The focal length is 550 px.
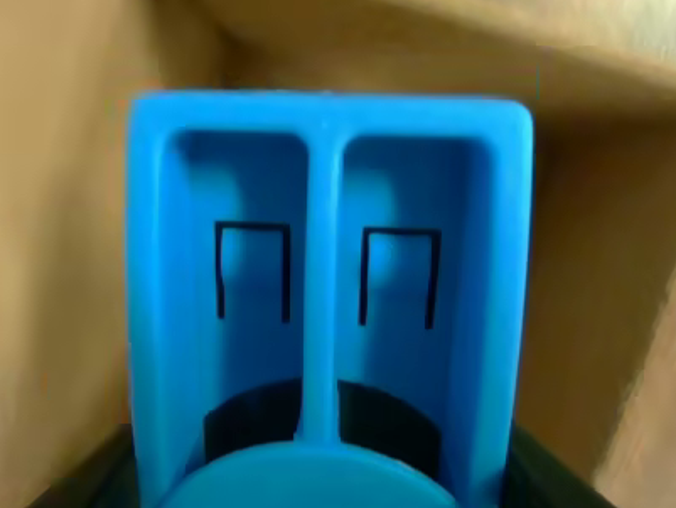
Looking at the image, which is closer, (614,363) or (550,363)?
(614,363)

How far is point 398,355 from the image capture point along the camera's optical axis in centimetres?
8.0

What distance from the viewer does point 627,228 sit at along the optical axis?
150 mm

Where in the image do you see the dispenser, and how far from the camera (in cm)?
(331,275), 6.9 cm

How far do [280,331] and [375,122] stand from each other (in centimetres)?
3.4

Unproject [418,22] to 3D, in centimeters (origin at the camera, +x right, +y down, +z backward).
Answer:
(1.9, -5.4, -12.7)

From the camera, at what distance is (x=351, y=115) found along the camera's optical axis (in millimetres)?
67

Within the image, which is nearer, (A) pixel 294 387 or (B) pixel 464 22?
(A) pixel 294 387

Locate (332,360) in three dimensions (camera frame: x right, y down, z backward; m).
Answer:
(-0.001, 0.014, -0.072)

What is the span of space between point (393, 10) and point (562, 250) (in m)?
0.096

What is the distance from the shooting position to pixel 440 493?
0.075 m

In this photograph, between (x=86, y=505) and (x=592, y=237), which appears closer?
(x=86, y=505)

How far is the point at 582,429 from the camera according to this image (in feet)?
0.476

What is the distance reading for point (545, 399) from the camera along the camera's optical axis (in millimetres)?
164

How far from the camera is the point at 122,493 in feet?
0.238

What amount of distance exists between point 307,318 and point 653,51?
20.0 centimetres

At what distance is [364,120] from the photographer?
0.067 meters
